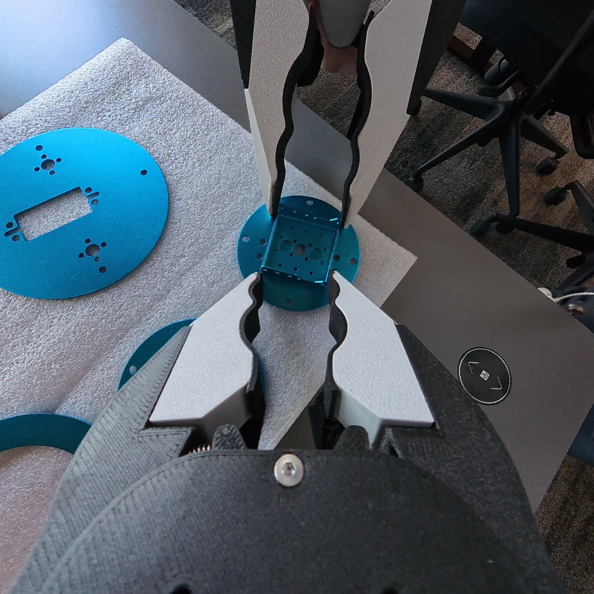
**Question:** Estimate the distance that separates the surface at [289, 180] and the surface at [573, 16].
**Answer:** 885 mm.

**Question:** Is the surface at [289, 180] further back in the scene than the surface at [251, 473]?
**Answer:** Yes.

**Question:** Give me the depth of the surface at [42, 184].
**Answer:** 161 mm.

**Question:** I want to know how far the surface at [501, 242] is from the camera.
**Answer:** 998 mm.

**Question:** how far away is the surface at [186, 259] from the surface at [42, 184]
**Answer:** 106 mm.

**Question:** Is the surface at [186, 259] less than 320 mm from the camera?
**Answer:** Yes.

**Question:** Which of the surface at [68, 435] and the surface at [573, 16] is at the greater distance from the camera?
**Answer:** The surface at [573, 16].

